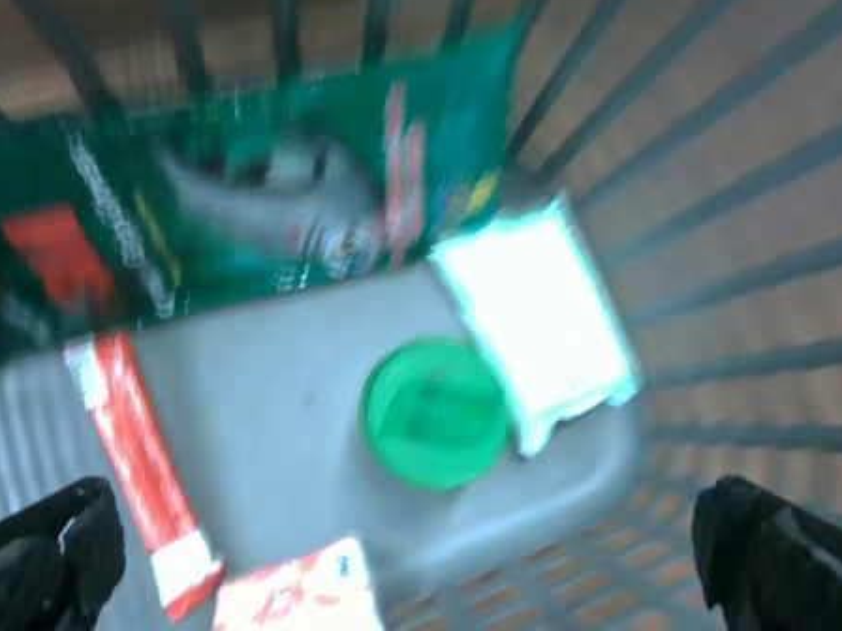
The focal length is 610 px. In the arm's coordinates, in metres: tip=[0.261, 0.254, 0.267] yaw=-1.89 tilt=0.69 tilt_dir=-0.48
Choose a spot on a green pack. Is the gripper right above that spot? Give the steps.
Green pack: pixel (53, 230)
Where the gripper would land: (352, 453)
Gap right in the image ≈ -0.134 m
Gap up in the image ≈ 0.093 m
Image right, in the arm's axes = (cos(yaw), sin(yaw)) = (cos(-1.89), sin(-1.89)) = (-0.314, -0.949)
Image up, in the arm's axes = (-sin(yaw), cos(yaw)) = (0.949, -0.314)
Move = gap right * image right + gap up * image up = -0.134 * (-0.314, -0.949) + 0.093 * (0.949, -0.314) = (0.130, 0.098) m
Goal = tip + move = (0.261, 0.254) + (0.130, 0.098) = (0.391, 0.352) m
Distance to move = sqrt(0.130^2 + 0.098^2) = 0.163 m
Lined up (within 0.02 m)? 0.163 >= 0.02, so no
